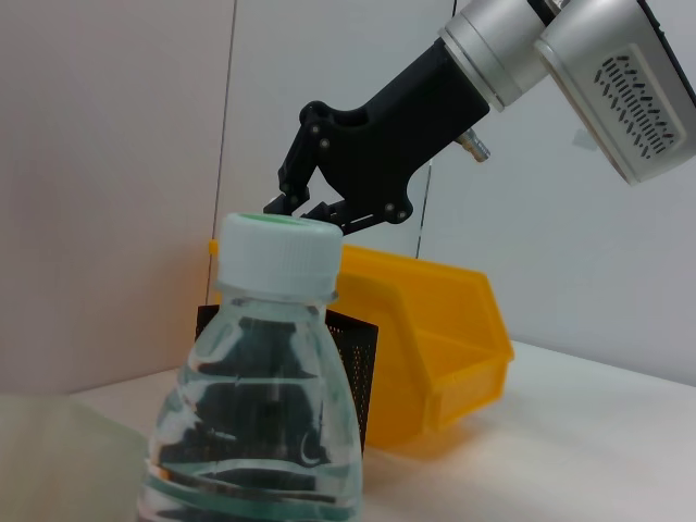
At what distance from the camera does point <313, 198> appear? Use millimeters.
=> Around 692mm.
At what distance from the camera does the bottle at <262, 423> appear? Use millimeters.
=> Around 160mm.
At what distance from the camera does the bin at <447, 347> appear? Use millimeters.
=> Around 546mm.
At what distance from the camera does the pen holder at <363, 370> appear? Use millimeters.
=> Around 355mm.
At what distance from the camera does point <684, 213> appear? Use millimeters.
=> Around 752mm.
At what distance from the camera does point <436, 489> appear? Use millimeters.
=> Around 420mm.
